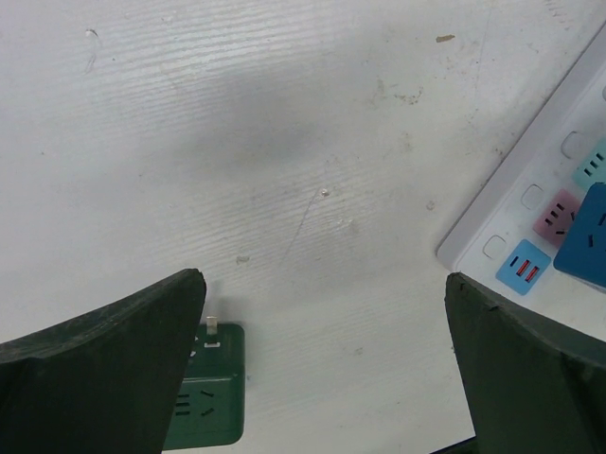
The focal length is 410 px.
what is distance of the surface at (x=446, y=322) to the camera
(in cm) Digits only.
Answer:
32.1
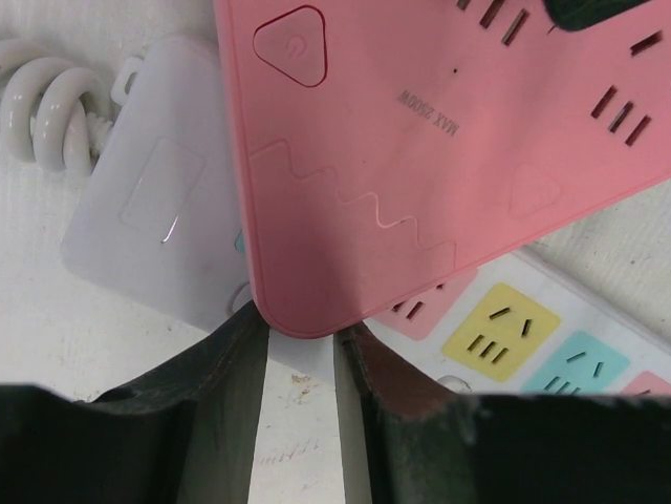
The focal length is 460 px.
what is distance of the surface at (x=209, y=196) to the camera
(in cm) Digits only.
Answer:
12.9
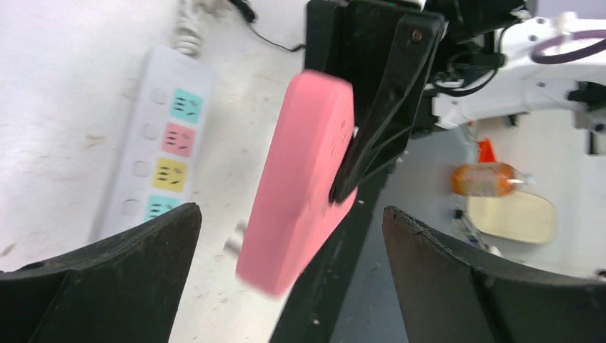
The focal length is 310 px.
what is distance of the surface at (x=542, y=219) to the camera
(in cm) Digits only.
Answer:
209.2
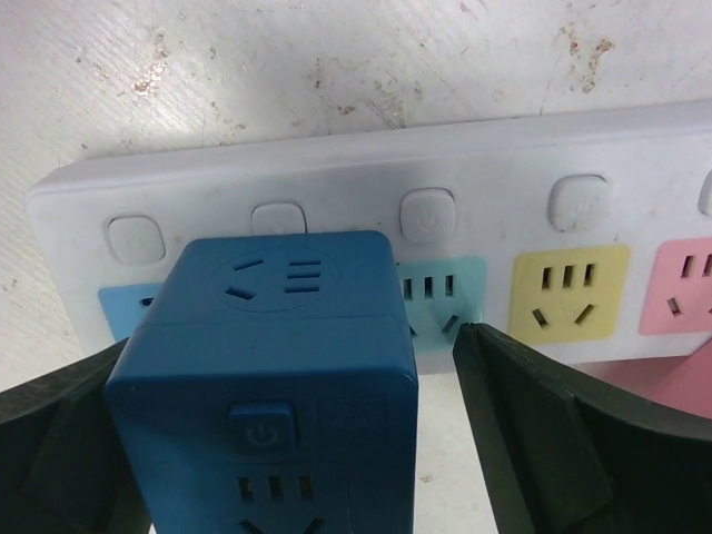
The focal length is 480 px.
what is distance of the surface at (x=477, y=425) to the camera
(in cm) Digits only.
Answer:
13.0
